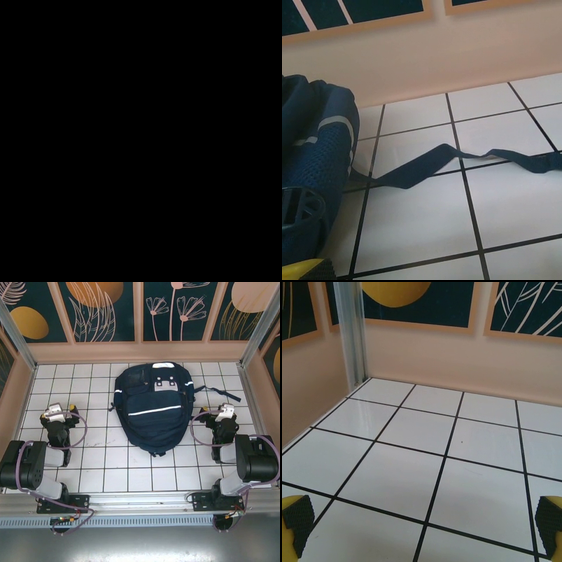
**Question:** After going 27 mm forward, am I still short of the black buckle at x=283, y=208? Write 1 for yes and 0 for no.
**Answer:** 1

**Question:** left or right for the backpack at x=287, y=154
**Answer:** left

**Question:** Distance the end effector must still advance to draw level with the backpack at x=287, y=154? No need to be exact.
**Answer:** about 121 mm

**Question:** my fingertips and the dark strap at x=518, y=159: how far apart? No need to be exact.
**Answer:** about 199 mm

